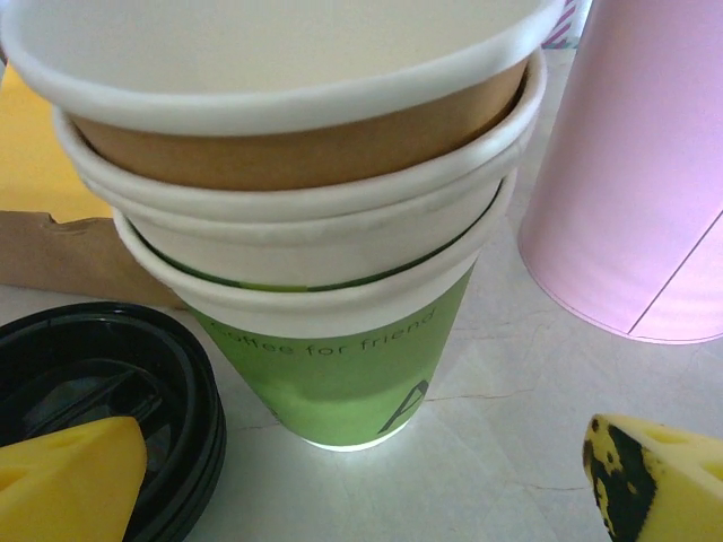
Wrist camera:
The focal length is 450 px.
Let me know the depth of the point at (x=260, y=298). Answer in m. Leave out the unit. 0.072
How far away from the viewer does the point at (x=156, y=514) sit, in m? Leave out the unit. 0.118
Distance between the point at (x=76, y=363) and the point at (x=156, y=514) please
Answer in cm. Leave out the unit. 7.2
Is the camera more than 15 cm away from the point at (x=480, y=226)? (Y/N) N
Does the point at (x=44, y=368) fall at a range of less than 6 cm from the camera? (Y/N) N
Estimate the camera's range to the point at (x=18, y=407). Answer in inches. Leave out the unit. 5.7
